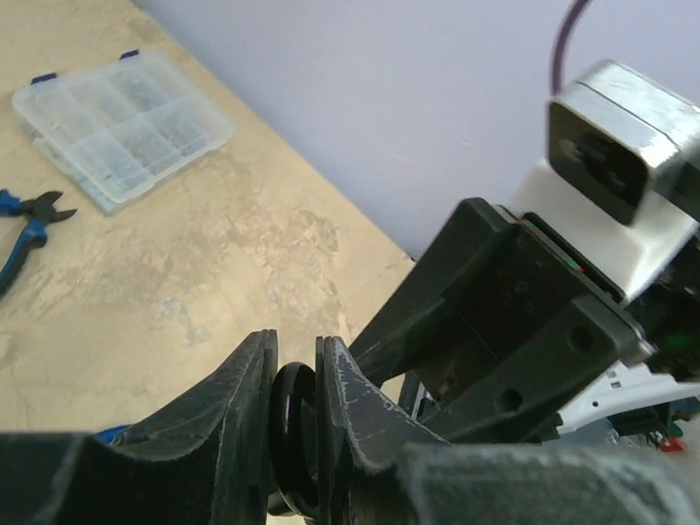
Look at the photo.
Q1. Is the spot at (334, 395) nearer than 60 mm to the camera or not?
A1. no

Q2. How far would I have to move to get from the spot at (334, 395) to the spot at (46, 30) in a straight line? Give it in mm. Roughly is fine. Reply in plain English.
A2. Looks like 620 mm.

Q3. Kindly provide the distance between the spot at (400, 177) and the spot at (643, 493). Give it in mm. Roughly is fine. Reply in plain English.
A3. Best guess: 724 mm.

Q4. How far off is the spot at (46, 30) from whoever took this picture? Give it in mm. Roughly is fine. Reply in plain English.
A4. Looks like 515 mm.

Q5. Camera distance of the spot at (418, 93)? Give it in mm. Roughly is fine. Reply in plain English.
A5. The spot at (418, 93) sits about 657 mm away.

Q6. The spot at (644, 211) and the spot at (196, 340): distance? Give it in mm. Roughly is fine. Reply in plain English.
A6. The distance is about 389 mm.

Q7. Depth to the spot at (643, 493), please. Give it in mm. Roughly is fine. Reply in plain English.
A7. About 32 mm.

